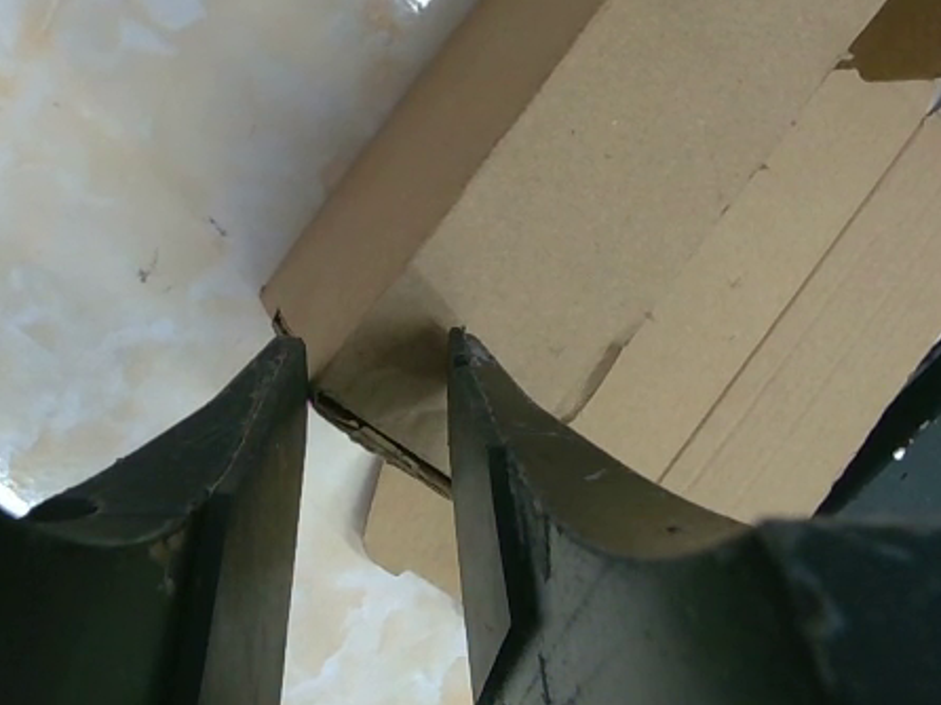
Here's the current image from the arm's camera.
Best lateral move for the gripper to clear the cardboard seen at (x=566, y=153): left.
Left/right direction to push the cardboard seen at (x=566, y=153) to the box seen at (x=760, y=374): right.
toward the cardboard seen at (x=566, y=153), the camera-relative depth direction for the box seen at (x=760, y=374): closer
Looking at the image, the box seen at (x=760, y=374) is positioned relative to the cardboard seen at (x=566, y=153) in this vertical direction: down.
